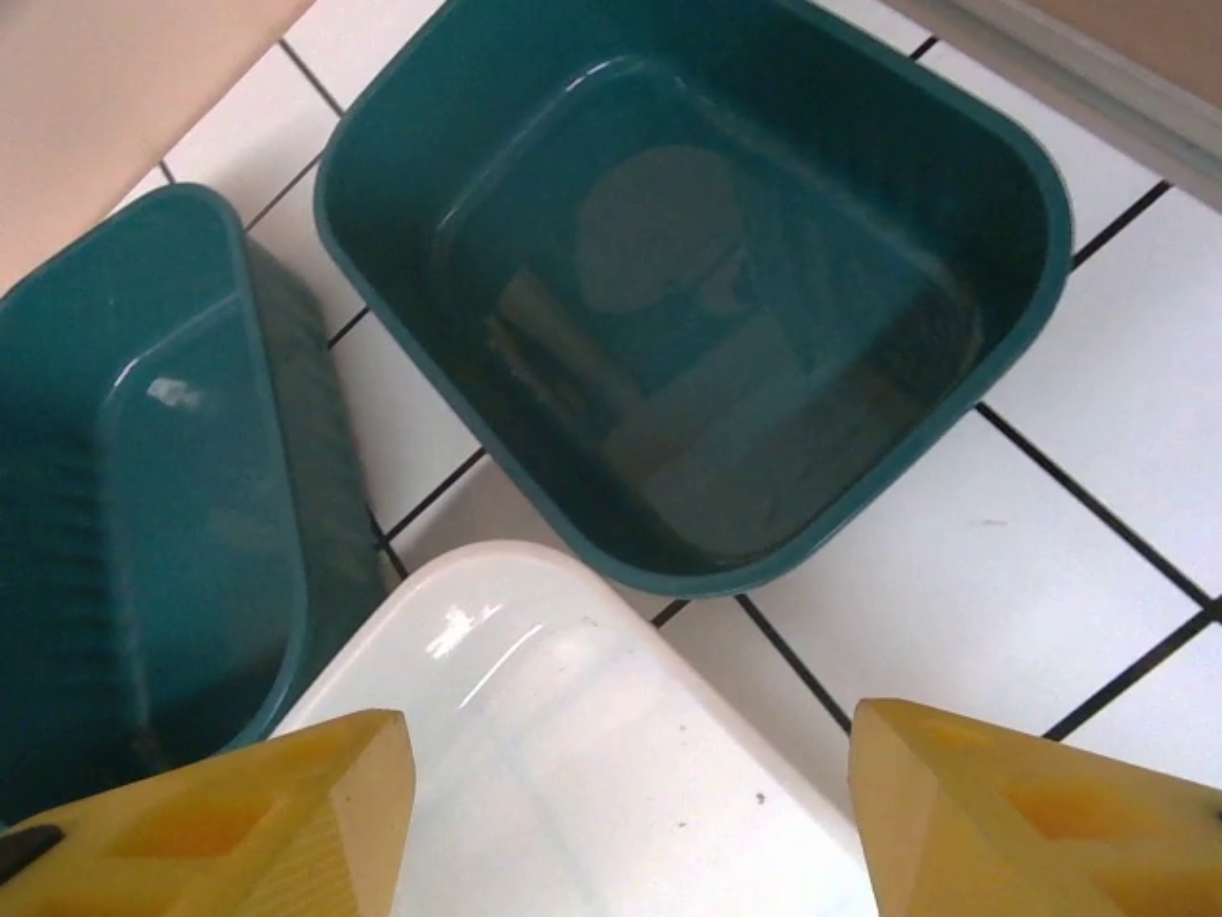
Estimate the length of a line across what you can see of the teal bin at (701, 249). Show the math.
True span ≈ 16.8 cm
Edge pixels: (475, 430), (876, 43)
Span in pixels = √((876 - 475)² + (430 - 43)²) = 557 px
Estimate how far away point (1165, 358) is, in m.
0.229
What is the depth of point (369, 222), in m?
0.302
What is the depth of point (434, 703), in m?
0.285
